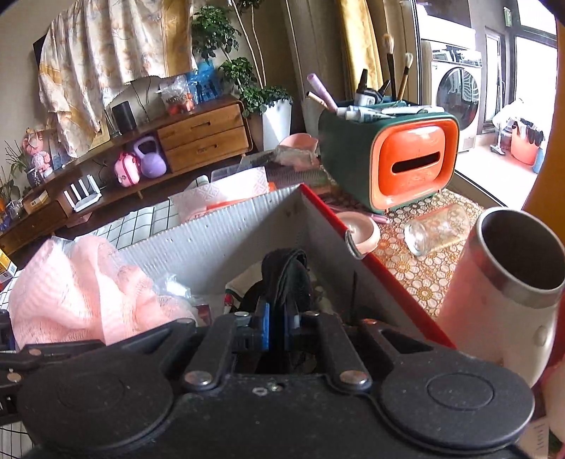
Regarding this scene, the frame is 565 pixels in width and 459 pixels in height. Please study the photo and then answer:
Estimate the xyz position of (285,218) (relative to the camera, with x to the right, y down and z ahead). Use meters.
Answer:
(0.009, -0.022, 0.270)

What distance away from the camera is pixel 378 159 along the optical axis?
0.935 feet

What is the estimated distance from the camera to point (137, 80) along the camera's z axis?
1290 millimetres

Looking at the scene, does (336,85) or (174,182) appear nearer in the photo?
(336,85)

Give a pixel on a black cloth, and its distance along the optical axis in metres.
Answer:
(286, 279), 0.137 metres

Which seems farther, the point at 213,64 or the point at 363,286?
the point at 213,64

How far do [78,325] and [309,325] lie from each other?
4.12 inches

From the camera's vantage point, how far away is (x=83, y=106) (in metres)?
1.147

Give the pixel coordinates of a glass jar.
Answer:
(438, 230)

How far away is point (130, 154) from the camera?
1367mm

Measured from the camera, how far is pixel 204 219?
243mm

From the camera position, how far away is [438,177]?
0.342 m

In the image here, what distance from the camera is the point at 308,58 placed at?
1.227 m

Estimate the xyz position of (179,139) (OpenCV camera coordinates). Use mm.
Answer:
(-552, -570, 1342)

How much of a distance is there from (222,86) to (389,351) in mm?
1792

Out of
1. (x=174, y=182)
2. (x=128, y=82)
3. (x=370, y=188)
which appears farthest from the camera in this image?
(x=174, y=182)

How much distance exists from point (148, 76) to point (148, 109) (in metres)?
0.300

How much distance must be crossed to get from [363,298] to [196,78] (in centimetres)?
167.2

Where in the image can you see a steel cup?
[509,279]

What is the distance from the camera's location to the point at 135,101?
54.49 inches
